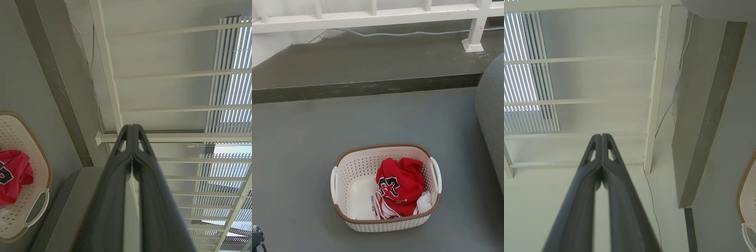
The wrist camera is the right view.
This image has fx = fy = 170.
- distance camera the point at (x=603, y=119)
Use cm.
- Measured from the camera, the point at (x=603, y=119) is 112.3 cm away.
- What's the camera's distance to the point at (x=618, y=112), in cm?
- The point at (x=618, y=112) sits 112.3 cm from the camera.
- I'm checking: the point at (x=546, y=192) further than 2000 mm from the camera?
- no
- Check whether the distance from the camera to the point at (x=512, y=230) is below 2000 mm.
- yes
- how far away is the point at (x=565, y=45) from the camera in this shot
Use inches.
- Along the camera's viewing axis, the point at (x=565, y=45) is 35.2 in out.
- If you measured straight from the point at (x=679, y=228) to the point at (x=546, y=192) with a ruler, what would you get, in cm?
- The direct distance between the point at (x=679, y=228) and the point at (x=546, y=192) works out to 79.7 cm.
